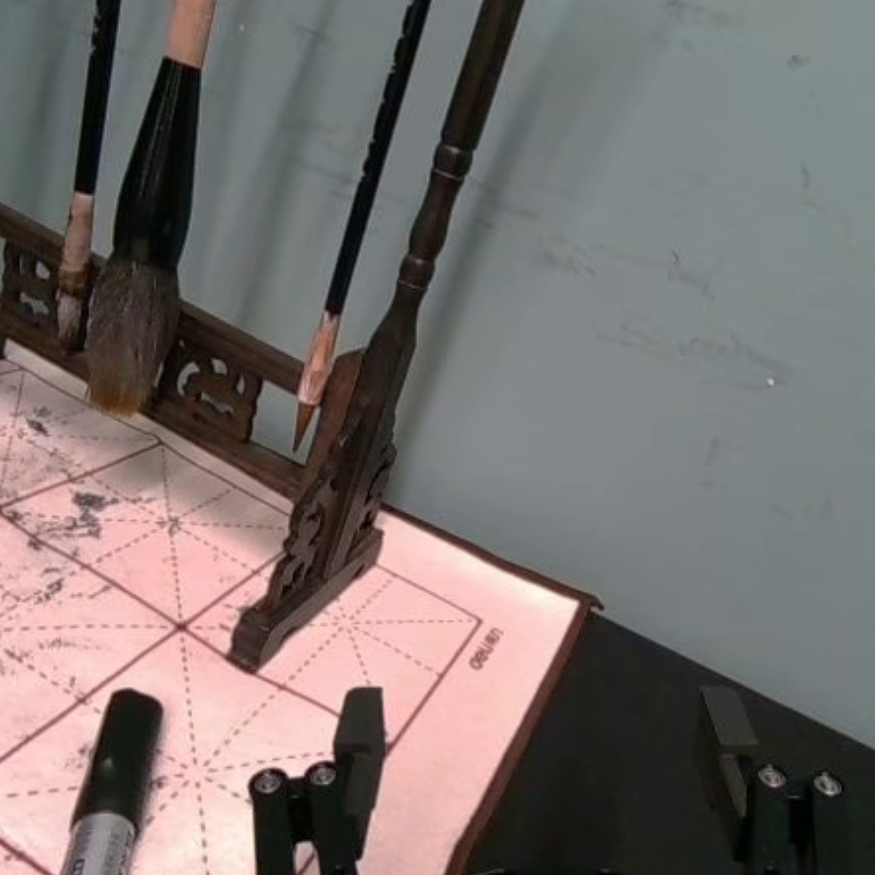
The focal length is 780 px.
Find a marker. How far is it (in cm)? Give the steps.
Pixel: (117, 783)
Edge pixels: (73, 811), (139, 827)
Apparent size = sqrt((139 - 73)**2 + (827 - 811)**2) = 68 px
True size ~ 1.9 cm
Depth = focal length * true size / apparent size = 780 * 1.9 / 68 = 21.8 cm
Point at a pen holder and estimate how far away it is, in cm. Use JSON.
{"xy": [218, 368], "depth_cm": 34.2}
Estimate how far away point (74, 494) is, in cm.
36.5
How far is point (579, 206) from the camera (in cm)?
37.9
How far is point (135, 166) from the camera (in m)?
0.29
